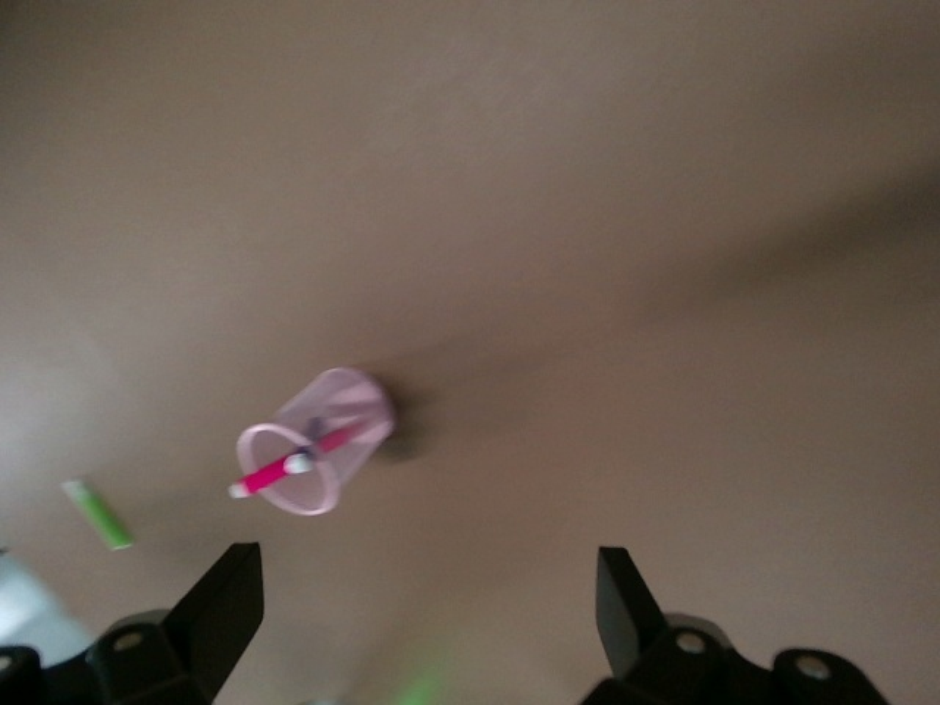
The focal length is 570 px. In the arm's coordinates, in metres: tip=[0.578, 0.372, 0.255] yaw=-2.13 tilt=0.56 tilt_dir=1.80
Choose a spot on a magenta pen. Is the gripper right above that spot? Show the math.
Magenta pen: pixel (281, 472)
Going straight down, the gripper lands at: (610, 271)
Gap right in the picture ≈ -0.236 m
Gap up in the picture ≈ -0.177 m
Picture right, in the arm's axes = (cos(yaw), sin(yaw)) = (cos(-2.13), sin(-2.13)) = (-0.531, -0.848)
Picture up, in the arm's axes = (-sin(yaw), cos(yaw)) = (0.848, -0.531)
Move = gap right × picture right + gap up × picture up = -0.236 × (-0.531, -0.848) + (-0.177) × (0.848, -0.531) = (-0.025, 0.294) m
Goal = tip + move = (0.578, 0.372) + (-0.025, 0.294) = (0.553, 0.666) m
Length of the move = √((-0.025)² + 0.294²) = 0.295 m
Lined up (within 0.02 m)? 0.295 ≥ 0.02, so no
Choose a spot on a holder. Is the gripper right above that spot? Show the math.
Holder: pixel (326, 439)
Going straight down, the gripper lands at: (610, 271)
Gap right in the picture ≈ -0.199 m
Gap up in the picture ≈ -0.147 m
Picture right, in the arm's axes = (cos(yaw), sin(yaw)) = (cos(-2.13), sin(-2.13)) = (-0.531, -0.848)
Picture up, in the arm's axes = (-sin(yaw), cos(yaw)) = (0.848, -0.531)
Move = gap right × picture right + gap up × picture up = -0.199 × (-0.531, -0.848) + (-0.147) × (0.848, -0.531) = (-0.019, 0.247) m
Goal = tip + move = (0.578, 0.372) + (-0.019, 0.247) = (0.559, 0.619) m
Length of the move = √((-0.019)² + 0.247²) = 0.248 m
Lined up (within 0.02 m)? 0.248 ≥ 0.02, so no
